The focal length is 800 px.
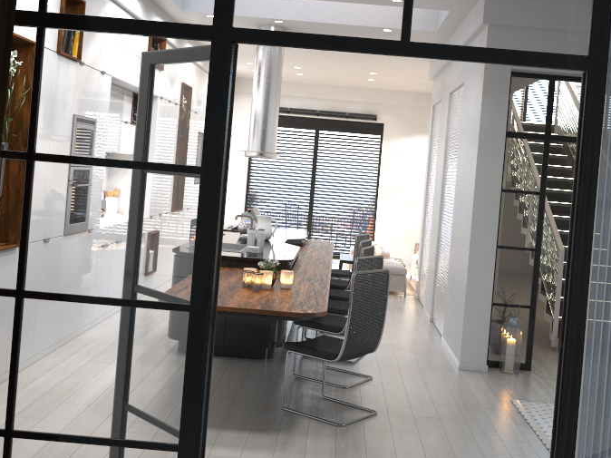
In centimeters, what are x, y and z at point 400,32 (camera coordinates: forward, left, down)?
(292, -35, -73)

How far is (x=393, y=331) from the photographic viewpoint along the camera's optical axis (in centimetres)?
874

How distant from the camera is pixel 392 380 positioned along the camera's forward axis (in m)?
6.63

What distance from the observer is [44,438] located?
3079 mm

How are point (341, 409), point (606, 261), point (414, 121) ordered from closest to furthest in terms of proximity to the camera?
point (606, 261) → point (341, 409) → point (414, 121)

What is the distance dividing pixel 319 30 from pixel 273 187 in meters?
12.8

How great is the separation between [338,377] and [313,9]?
4.18m

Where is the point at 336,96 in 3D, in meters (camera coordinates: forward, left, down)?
(15.33, -0.60, -2.55)

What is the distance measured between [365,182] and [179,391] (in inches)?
503

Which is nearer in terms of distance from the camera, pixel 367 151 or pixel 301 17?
pixel 301 17

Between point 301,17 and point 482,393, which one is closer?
point 301,17

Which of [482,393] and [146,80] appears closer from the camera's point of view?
[146,80]

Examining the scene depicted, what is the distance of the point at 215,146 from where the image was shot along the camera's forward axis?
2974 millimetres

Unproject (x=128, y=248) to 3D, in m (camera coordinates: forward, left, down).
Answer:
(3.02, 0.66, 0.07)

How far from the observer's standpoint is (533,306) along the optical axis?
7.31m

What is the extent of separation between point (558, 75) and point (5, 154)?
549 centimetres

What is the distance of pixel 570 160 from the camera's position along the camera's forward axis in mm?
15625

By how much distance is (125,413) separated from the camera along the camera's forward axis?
3066mm

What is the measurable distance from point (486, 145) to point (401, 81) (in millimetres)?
6971

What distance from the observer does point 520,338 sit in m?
7.15

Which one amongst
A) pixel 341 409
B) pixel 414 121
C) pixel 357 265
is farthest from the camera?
pixel 414 121

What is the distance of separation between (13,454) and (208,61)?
1.64 meters

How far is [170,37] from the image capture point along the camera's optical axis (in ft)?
9.70
